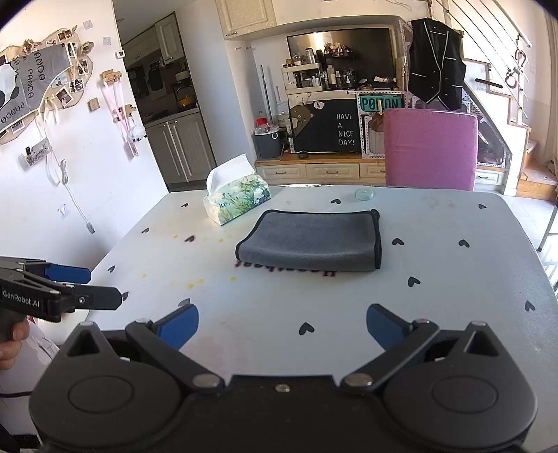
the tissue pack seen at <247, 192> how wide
About 9.3 cm.
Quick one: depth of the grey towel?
About 54.0 cm.
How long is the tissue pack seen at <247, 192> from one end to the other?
About 18.3 cm.
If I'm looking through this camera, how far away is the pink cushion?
About 157.8 cm.
